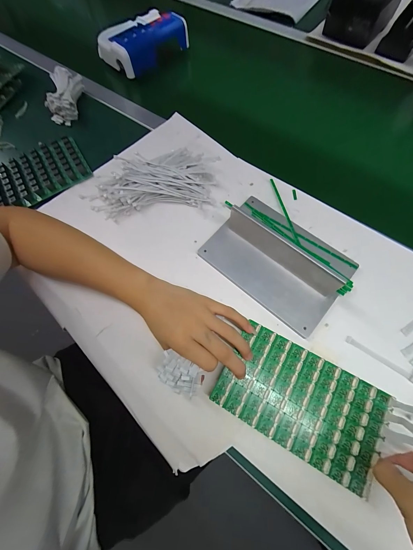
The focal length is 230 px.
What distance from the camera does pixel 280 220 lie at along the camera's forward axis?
0.362 m

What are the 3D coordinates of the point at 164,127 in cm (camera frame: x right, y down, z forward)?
(-8.2, -28.9, 44.7)

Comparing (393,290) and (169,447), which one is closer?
(169,447)

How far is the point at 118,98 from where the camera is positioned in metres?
0.486

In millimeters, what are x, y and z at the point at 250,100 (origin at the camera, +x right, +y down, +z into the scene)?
(141, -563, 734)

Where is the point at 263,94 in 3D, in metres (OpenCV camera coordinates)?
(0.178, -0.561, 0.708)

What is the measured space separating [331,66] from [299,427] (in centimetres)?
80.1

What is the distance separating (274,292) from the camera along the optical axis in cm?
32.9

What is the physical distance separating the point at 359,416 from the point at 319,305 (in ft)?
0.441

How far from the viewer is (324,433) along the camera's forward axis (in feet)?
0.863

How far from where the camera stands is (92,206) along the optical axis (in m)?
0.401

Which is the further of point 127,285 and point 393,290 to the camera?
point 393,290

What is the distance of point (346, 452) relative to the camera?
0.840 feet

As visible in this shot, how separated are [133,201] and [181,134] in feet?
0.562

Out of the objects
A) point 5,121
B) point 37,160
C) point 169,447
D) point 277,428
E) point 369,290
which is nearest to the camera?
point 277,428

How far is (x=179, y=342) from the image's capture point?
0.849ft

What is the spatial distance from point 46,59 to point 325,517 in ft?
3.278

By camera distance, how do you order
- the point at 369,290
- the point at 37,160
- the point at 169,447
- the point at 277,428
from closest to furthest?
the point at 277,428
the point at 169,447
the point at 369,290
the point at 37,160

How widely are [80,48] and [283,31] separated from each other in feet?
1.851

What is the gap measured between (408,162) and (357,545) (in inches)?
32.33

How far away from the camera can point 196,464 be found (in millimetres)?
286

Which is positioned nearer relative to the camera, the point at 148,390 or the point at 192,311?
the point at 192,311

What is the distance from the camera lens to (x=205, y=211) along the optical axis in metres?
0.385
